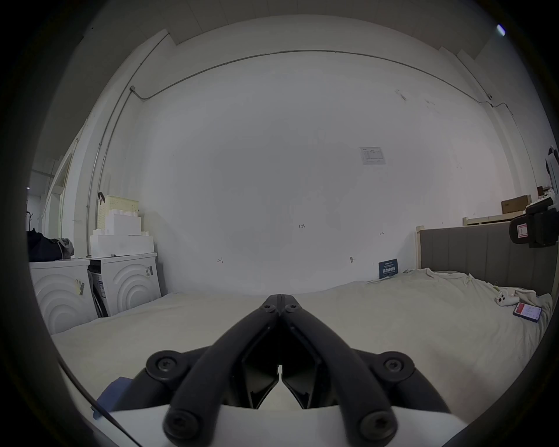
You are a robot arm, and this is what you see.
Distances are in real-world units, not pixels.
A straight line from the spot at <165, 280> to the spot at <180, 219> would be 59.8 cm long.
A straight line from the spot at <328, 272> to the spot at <390, 183> would be 89.1 cm long.
A straight line from the spot at <398, 132> to the spot at <375, 258> would be 121.7 cm long.
Measured from the camera, the spot at <398, 132> is 115.9 cm away.
The depth of the spot at <227, 115> is 131.0 cm.
The depth of the spot at <180, 219> minus the depth of the spot at <375, 258> comes out to 17.5 cm.
The depth at the spot at <328, 272> is 113.2 cm.
